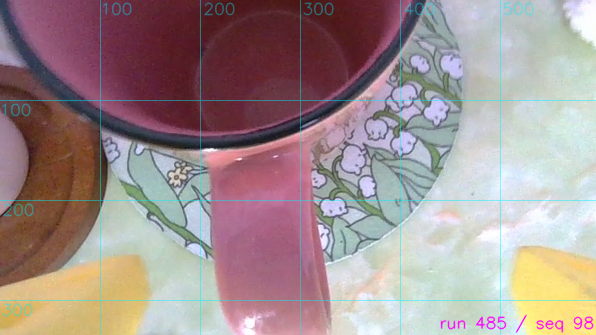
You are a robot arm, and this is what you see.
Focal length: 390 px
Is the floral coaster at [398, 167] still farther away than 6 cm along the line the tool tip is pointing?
Yes

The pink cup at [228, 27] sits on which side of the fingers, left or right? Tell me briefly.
That's left.

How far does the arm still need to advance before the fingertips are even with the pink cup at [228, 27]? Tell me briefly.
Estimated 12.0 cm.

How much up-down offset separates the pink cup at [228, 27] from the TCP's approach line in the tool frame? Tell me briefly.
Move 3.3 cm up.

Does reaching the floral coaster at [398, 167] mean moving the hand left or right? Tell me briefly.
It's right for the floral coaster at [398, 167].

